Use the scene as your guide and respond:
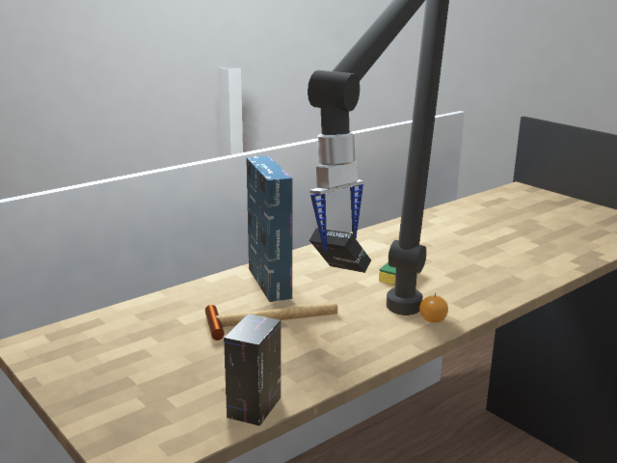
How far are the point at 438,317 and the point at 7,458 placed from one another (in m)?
1.163

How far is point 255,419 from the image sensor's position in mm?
1200

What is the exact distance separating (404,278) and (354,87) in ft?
1.736

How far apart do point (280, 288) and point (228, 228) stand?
0.514m

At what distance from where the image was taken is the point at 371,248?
6.324 ft

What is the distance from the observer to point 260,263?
5.457 feet

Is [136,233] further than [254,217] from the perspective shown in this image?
Yes

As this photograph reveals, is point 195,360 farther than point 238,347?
Yes

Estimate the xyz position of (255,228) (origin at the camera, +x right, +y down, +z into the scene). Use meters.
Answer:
(-0.122, -0.008, 1.671)

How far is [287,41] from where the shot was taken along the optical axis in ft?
14.518

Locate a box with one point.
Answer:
(341, 251)

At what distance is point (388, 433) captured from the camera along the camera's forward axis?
106.62 inches

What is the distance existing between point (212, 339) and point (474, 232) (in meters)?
0.904

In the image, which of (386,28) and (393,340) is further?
(393,340)

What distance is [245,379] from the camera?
117.9 cm

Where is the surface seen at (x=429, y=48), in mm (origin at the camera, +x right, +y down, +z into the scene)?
(241, -364, 1435)

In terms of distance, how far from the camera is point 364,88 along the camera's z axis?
4588mm

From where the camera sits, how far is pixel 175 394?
1.284 m
